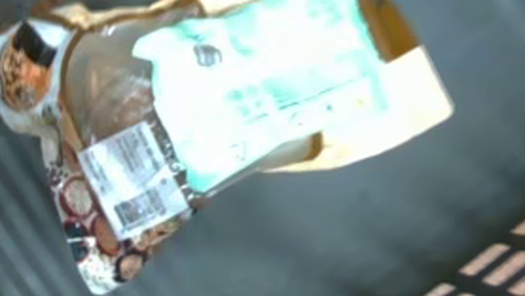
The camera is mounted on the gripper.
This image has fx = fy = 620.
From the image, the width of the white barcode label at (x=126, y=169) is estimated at 3.7 cm.
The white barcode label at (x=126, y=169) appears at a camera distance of 30.3 cm.
